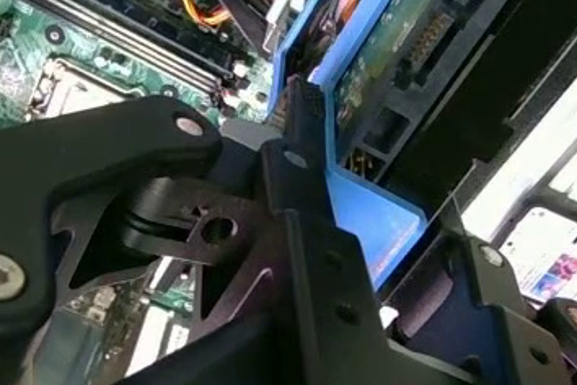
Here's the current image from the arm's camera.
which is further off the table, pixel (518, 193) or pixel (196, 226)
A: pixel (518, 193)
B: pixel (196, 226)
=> B
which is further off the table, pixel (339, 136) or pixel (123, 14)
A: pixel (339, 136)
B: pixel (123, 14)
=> A
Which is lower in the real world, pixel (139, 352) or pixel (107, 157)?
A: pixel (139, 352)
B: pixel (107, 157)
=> A
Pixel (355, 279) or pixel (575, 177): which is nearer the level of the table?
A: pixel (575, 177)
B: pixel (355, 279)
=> A
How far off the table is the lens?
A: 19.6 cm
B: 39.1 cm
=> B
